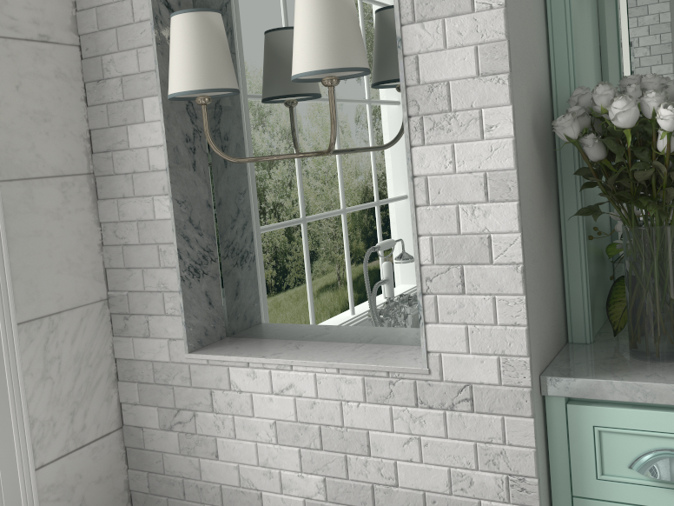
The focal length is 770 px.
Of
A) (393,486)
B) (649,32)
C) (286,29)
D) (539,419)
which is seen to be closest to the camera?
(539,419)

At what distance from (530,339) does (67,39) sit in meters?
1.46

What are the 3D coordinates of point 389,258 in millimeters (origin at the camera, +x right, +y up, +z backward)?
(134, -14, -1989)

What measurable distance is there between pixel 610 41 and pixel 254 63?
1024 mm

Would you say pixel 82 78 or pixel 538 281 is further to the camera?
pixel 82 78

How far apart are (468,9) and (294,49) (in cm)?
39

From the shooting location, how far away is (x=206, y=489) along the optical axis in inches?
84.7

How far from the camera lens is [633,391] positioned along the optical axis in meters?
1.65

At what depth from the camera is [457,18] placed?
163cm

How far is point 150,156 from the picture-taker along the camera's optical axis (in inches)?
81.5

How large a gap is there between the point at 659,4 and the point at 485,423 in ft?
4.21

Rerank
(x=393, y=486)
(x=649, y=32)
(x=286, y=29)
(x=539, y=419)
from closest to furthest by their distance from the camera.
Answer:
(x=539, y=419), (x=393, y=486), (x=286, y=29), (x=649, y=32)

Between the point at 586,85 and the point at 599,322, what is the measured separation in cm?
63

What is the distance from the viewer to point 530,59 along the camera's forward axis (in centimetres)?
175

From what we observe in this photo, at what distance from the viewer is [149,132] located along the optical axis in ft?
6.76

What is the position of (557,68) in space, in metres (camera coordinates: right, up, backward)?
(0.54, 0.45, -1.90)

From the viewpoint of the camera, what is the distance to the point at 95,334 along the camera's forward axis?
7.15ft

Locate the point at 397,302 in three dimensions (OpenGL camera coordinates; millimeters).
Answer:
(155, -126, -1998)

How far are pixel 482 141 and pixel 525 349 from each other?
17.9 inches

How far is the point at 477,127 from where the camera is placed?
1.65 metres

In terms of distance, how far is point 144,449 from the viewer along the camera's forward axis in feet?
7.38

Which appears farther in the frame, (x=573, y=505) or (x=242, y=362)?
(x=242, y=362)

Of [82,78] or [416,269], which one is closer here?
[416,269]
